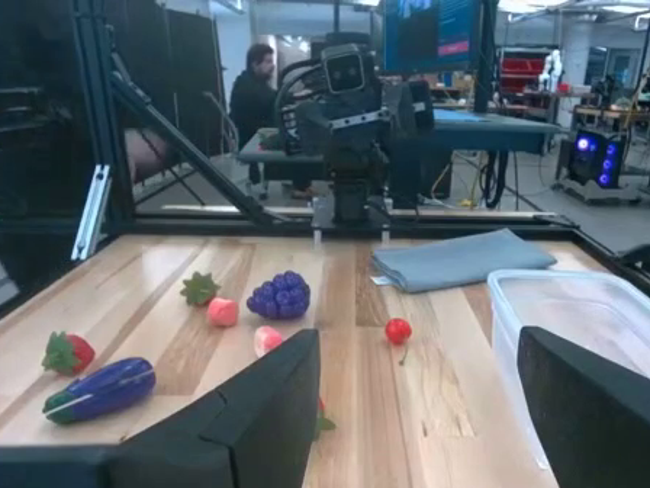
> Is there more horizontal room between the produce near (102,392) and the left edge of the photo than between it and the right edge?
No
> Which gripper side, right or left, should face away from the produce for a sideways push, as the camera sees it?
Right
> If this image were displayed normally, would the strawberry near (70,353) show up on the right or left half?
Left
